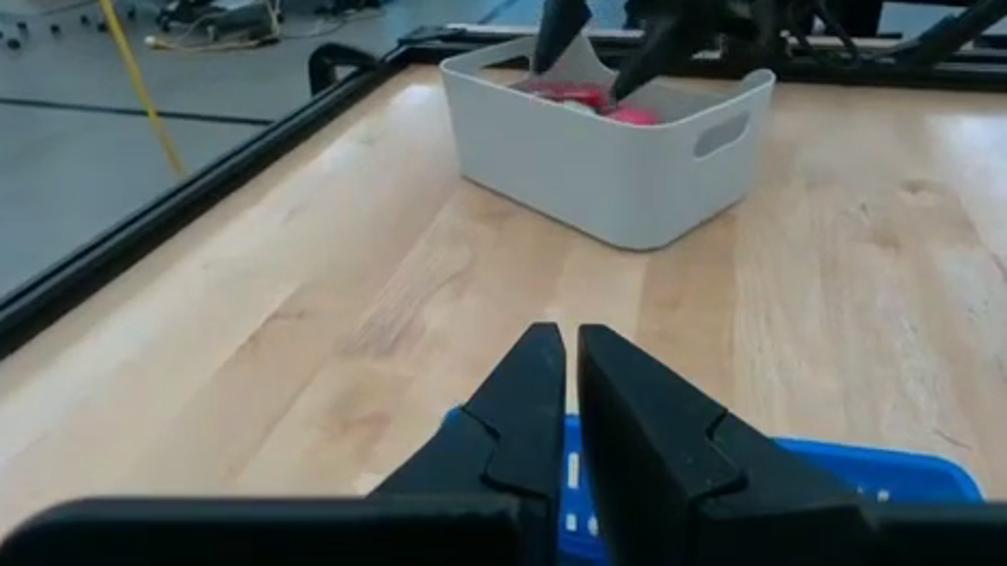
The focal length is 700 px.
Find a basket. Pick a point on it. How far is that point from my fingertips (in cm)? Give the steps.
Where the fingertips would meet: pixel (565, 347), depth ≈ 11.0 cm
Basket: pixel (627, 182), depth ≈ 39.0 cm
Forward = object depth − fingertip depth = 39.0 − 11.0 = 28.0 cm
Right of the fingertips ≈ 6.1 cm
Down from the fingertips ≈ -4.3 cm
Total distance = √(forward² + right² + down²) = √(28.0² + 6.1² + (-4.3)²) = 29.0 cm
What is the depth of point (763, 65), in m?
0.676
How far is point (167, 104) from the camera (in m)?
3.376
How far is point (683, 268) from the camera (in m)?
0.399
